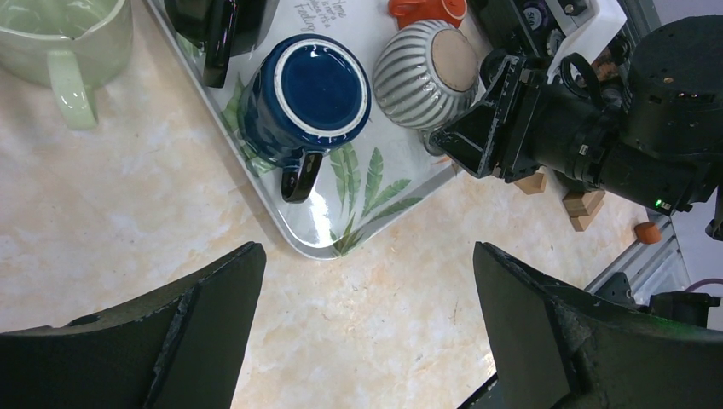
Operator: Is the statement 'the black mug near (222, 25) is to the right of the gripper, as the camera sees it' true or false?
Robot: false
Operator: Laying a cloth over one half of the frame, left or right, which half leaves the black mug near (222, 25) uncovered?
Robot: right
